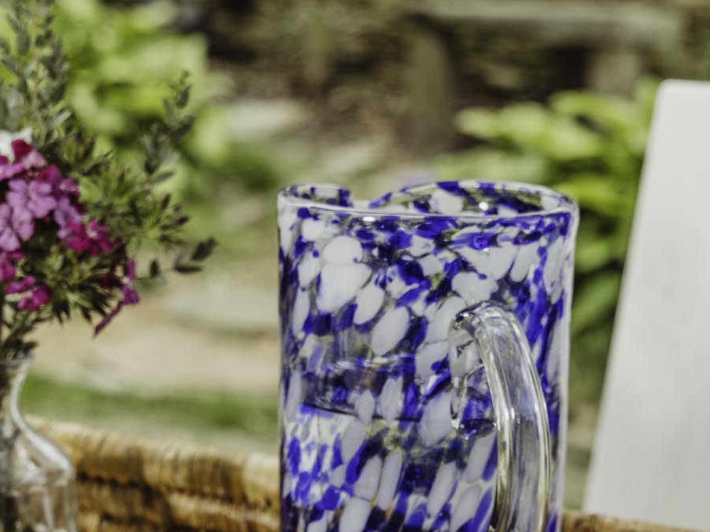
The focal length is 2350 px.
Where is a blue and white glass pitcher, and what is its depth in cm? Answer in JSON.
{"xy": [427, 446], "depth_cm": 97.5}
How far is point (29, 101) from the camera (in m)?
1.095
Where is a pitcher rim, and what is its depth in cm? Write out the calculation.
Pixel: (423, 215)
Opposite edges: (278, 198), (576, 203)
Size in the image = √((576 − 278)² + (203 − 198)²) = 298 px
Actual size ≈ 12.9 cm
Distance = focal length × actual size ÷ size in the image = 2350 × 12.9 ÷ 298 = 101.7 cm
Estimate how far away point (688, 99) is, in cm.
142.8
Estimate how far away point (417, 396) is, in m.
0.970
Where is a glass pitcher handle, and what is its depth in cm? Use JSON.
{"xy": [514, 479], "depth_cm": 93.9}
